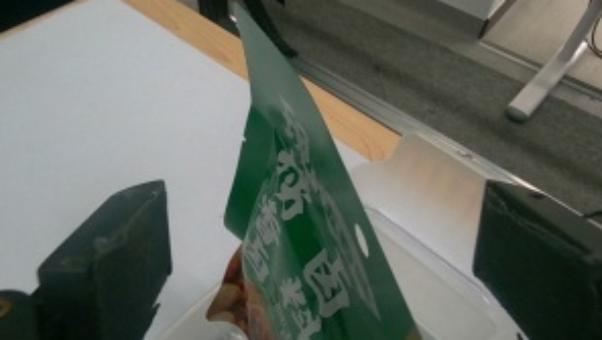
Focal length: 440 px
Input: Can you estimate how far the surface at <570, 172> is from the surface at <179, 233>?
A. 69.3 centimeters B. 124.7 centimeters
Output: B. 124.7 centimeters
Input: How far is the surface at <584, 55> from the surface at <316, 88>?
A. 70.6 centimeters B. 150.4 centimeters
Output: B. 150.4 centimeters
Input: What's the distance from my viewpoint to the surface at <316, 88>?
A. 48.3 centimeters B. 29.8 centimeters C. 78.2 centimeters D. 18.4 centimeters
Output: A. 48.3 centimeters
Input: Order the surface at <267, 310> and the surface at <570, 172> by distance to the camera: which is closest?
A. the surface at <570, 172> B. the surface at <267, 310>
Output: B. the surface at <267, 310>
